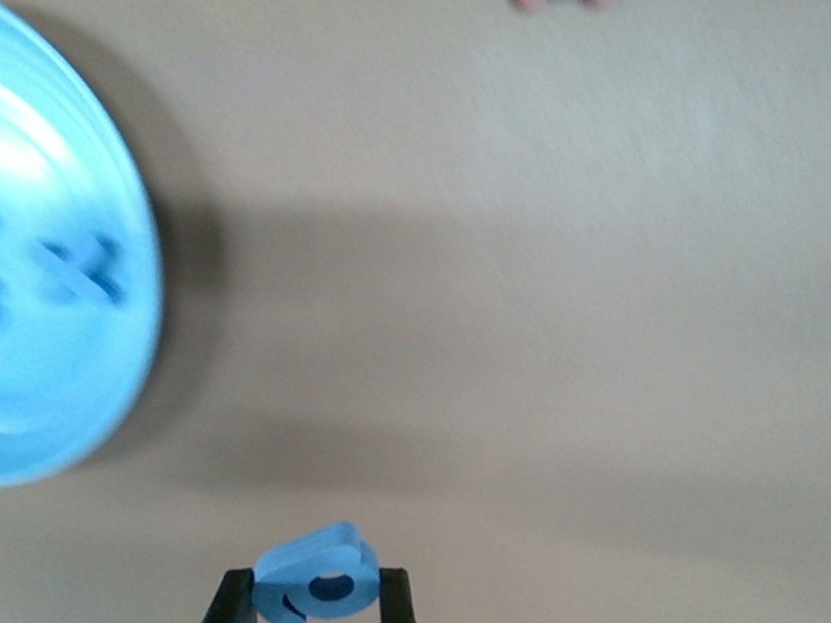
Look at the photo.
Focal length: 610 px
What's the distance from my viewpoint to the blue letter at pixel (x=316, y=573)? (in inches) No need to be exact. Roughly 6 inches from the viewpoint.
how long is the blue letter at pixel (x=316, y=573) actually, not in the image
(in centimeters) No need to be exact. 3 centimeters or so.
